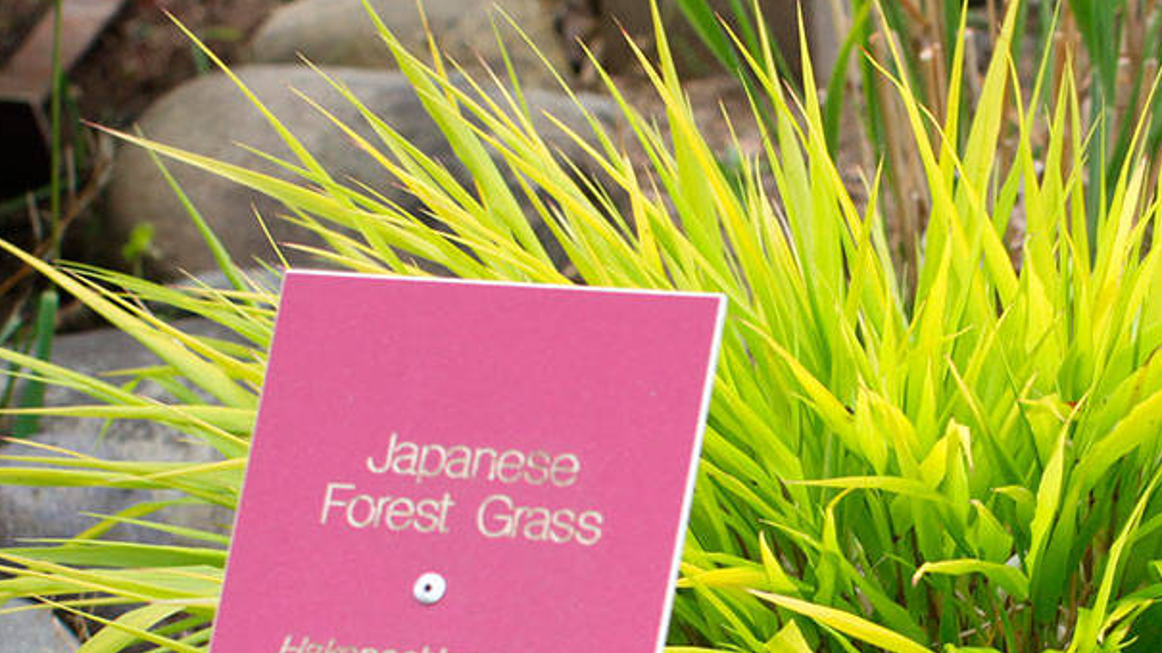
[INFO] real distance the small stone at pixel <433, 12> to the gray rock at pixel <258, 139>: 22.2cm
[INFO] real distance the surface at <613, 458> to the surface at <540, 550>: 2.5cm
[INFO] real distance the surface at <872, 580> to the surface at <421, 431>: 17.7cm
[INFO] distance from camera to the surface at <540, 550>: 61.5cm
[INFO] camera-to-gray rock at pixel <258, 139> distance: 140.8cm
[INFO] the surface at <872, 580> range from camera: 77.3cm
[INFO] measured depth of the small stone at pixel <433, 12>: 160.0cm
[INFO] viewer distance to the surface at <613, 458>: 61.8cm
